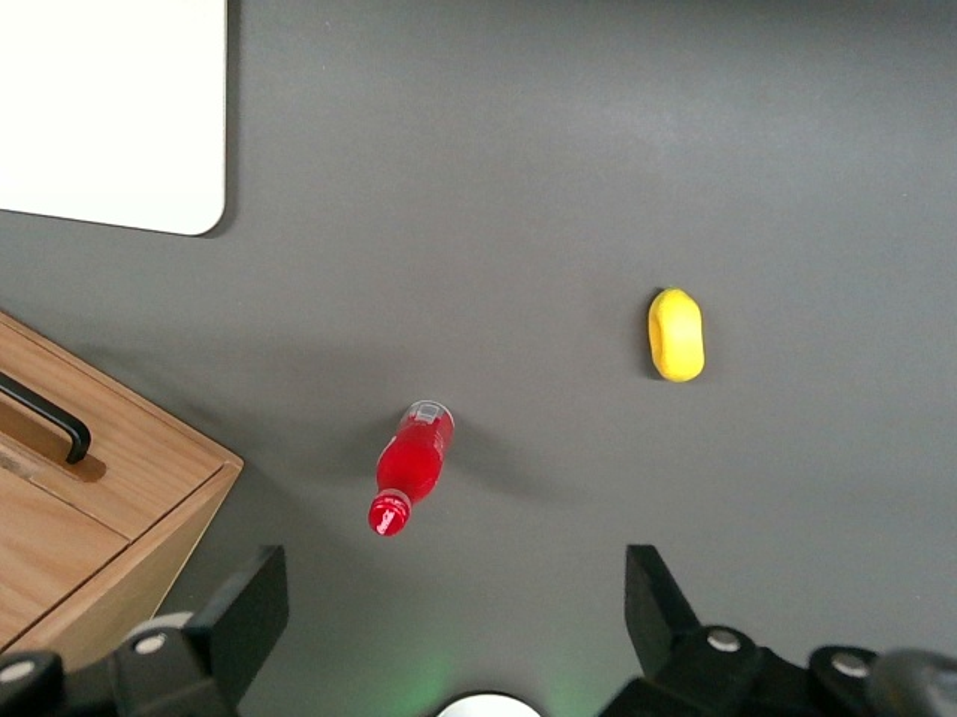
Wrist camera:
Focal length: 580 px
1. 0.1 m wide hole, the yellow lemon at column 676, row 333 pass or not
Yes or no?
yes
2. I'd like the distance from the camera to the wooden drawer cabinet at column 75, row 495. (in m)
approximately 0.442 m
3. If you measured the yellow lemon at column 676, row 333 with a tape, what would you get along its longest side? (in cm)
approximately 8.4 cm
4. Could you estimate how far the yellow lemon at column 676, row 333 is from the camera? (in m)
approximately 0.502 m
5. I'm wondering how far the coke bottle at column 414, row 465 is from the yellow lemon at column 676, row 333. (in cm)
approximately 25.1 cm
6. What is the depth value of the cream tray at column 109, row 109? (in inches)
approximately 20.2 in
